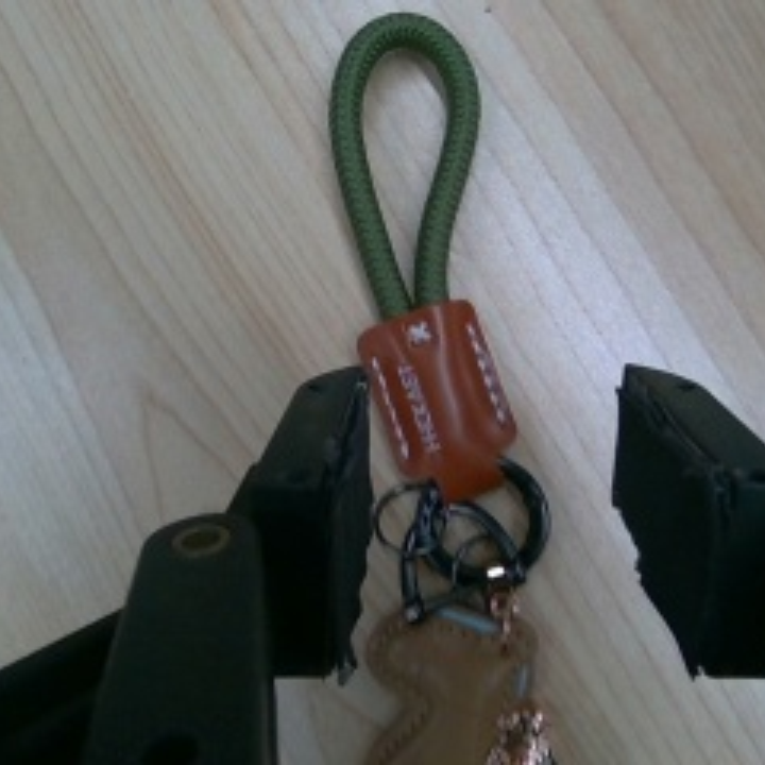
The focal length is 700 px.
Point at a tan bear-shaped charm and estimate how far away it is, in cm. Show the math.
Location: (454, 664)
Endpoints: (384, 685), (530, 685)
Size in pixels = 530 - 384 = 146 px
True size ≈ 3.0 cm
Depth = focal length * true size / size in pixels = 700 * 3.0 / 146 = 14.4 cm
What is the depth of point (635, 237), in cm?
15.2
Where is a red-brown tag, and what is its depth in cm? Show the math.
Location: (425, 355)
Endpoints: (408, 313), (474, 495)
Size in pixels = sqrt((474 - 408)^2 + (495 - 313)^2) = 194 px
True size ≈ 3.9 cm
Depth = focal length * true size / size in pixels = 700 * 3.9 / 194 = 14.1 cm
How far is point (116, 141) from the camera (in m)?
0.156
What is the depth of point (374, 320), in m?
0.152
